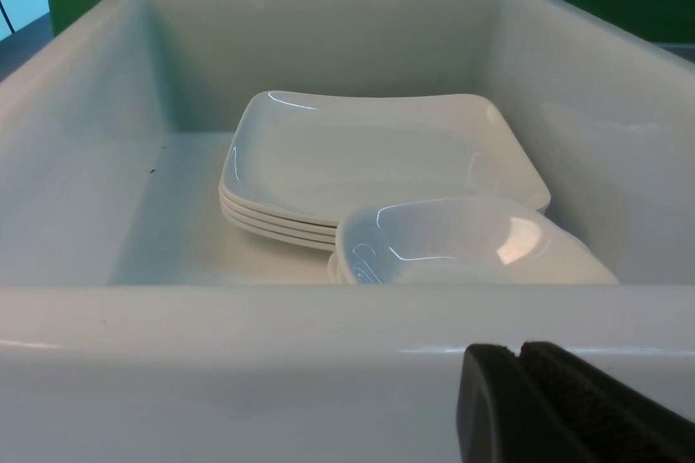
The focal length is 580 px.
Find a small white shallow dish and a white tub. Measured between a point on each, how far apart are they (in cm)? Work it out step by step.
Small white shallow dish: at (467, 238), depth ≈ 32.6 cm
White tub: at (233, 368), depth ≈ 14.5 cm
Gap in the image plane ≈ 11.9 cm
Depth gap = 32.6 − 14.5 = 18.1 cm
Distance = √(gap in the image plane² + depth gap²) = √(11.9² + 18.1²) = 21.7 cm
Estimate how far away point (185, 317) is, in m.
0.154
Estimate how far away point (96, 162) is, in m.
0.401
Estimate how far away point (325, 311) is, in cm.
15.4
